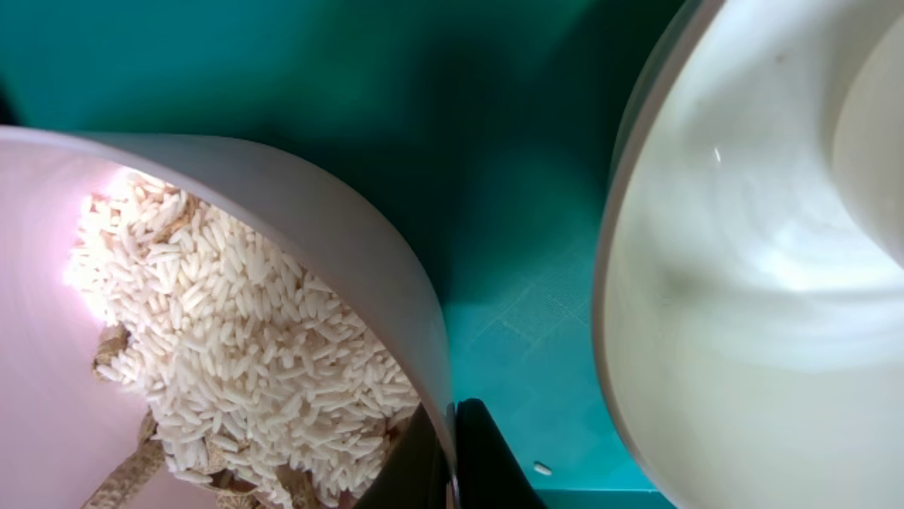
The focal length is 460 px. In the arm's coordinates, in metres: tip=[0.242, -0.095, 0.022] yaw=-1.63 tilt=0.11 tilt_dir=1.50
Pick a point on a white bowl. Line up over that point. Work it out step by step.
White bowl: pixel (71, 419)
Going straight down, the gripper lands at: (462, 339)
Error right in the picture: about -0.097 m
Error up in the picture: about -0.017 m
Picture right, in the arm's axes = (cos(yaw), sin(yaw)) = (cos(-1.63), sin(-1.63)) = (-0.059, -0.998)
Picture up, in the arm's axes = (-sin(yaw), cos(yaw)) = (0.998, -0.059)
Move = error right * picture right + error up * picture up = -0.097 * (-0.059, -0.998) + (-0.017) * (0.998, -0.059) = (-0.011, 0.098) m
New position = tip + move = (0.242, -0.095) + (-0.011, 0.098) = (0.231, 0.003) m
Length of the move = sqrt((-0.011)^2 + 0.098^2) = 0.099 m
Lined up already (within 0.02 m)? 0.099 >= 0.02, so no
